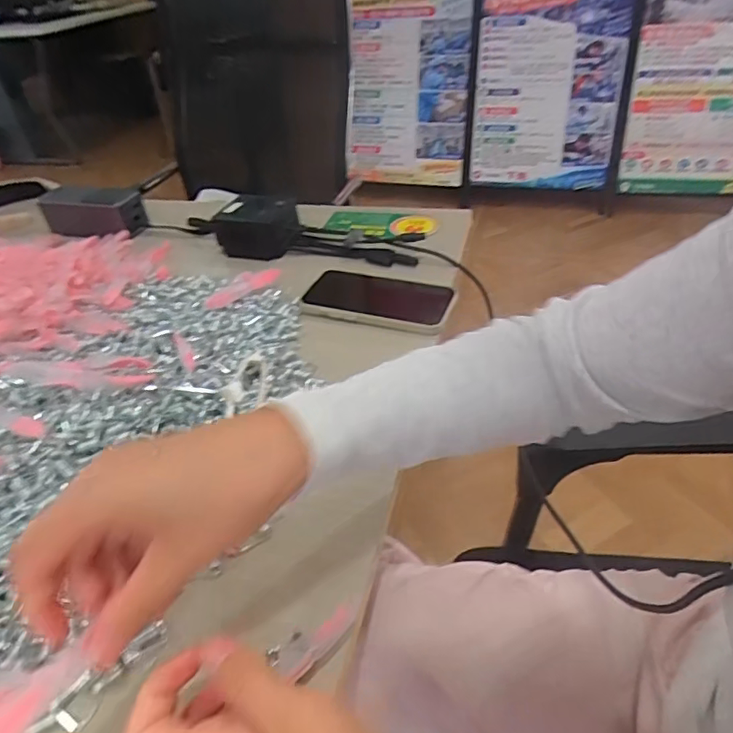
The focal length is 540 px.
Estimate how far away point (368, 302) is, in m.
0.530
